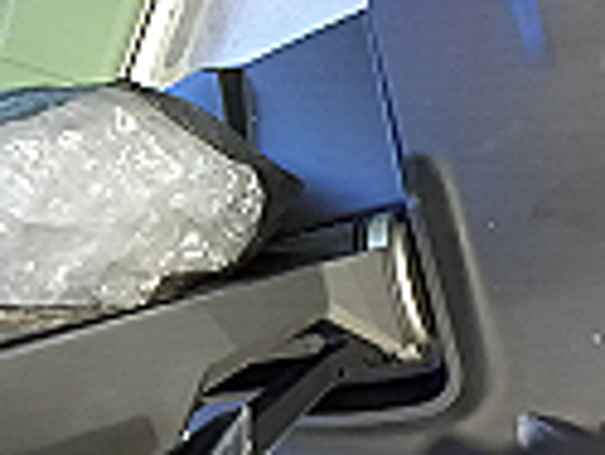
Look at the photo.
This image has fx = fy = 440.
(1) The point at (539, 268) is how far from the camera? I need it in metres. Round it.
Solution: 0.33 m
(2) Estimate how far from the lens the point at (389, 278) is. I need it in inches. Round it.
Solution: 12 in
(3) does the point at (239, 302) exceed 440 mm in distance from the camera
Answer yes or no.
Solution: No
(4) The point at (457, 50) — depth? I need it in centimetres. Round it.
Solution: 39 cm
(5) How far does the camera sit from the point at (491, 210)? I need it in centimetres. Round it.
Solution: 36 cm
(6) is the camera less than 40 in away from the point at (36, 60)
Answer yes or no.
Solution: Yes
